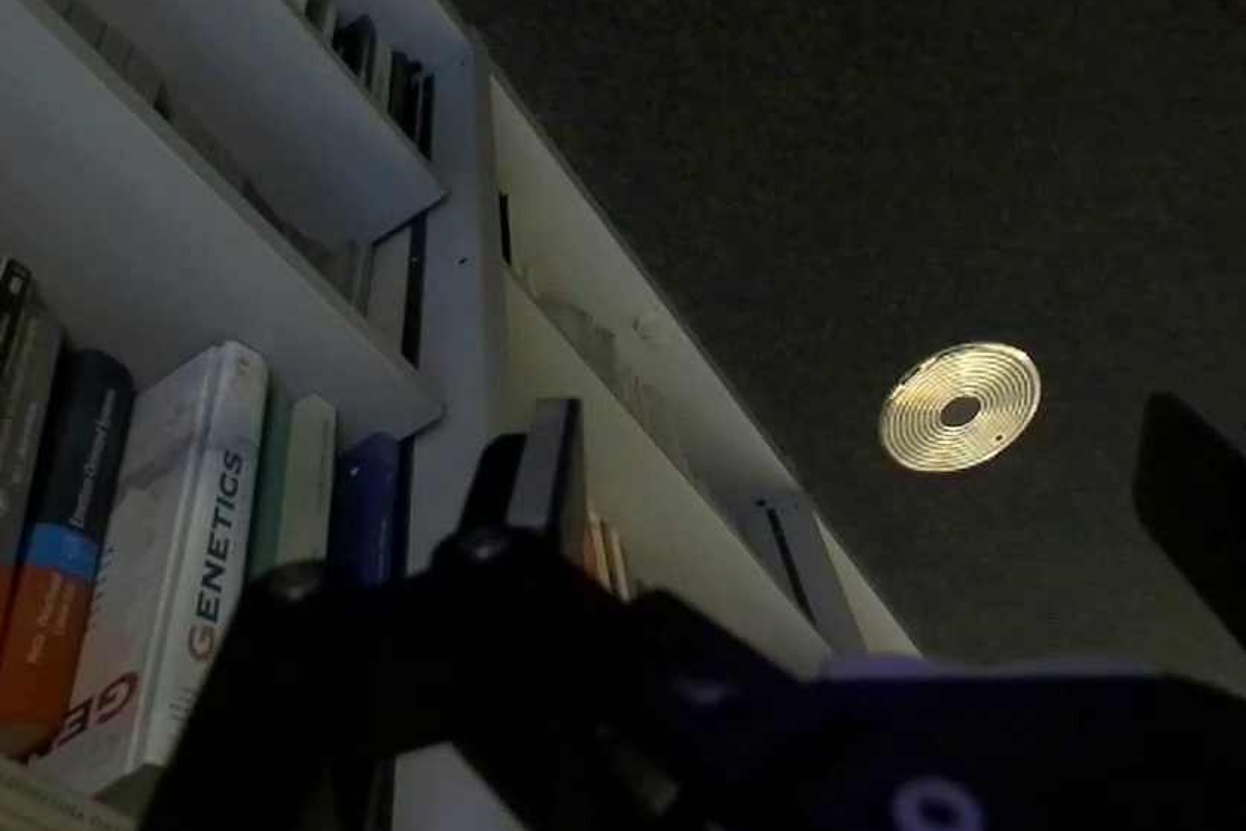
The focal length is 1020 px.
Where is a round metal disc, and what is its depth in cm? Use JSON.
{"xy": [959, 407], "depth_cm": 193.2}
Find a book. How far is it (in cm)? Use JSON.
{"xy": [179, 521], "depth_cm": 54.1}
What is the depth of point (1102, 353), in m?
1.914
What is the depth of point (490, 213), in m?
0.975
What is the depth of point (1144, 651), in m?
2.505
